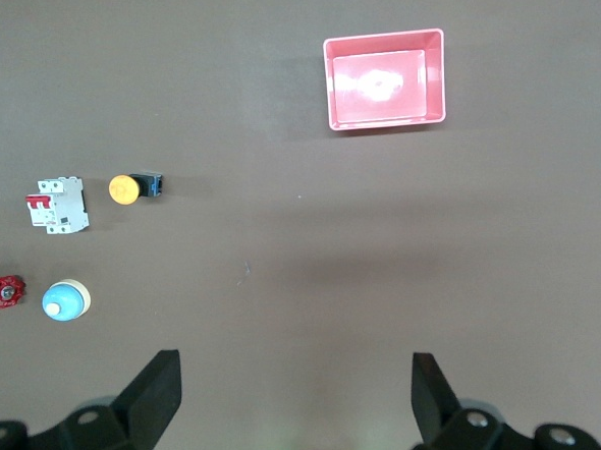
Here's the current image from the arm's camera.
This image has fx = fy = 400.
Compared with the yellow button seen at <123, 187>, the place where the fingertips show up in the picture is lower.
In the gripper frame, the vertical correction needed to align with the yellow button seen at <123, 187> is 2.4 in up.
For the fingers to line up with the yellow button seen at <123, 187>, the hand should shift 9.9 in left.
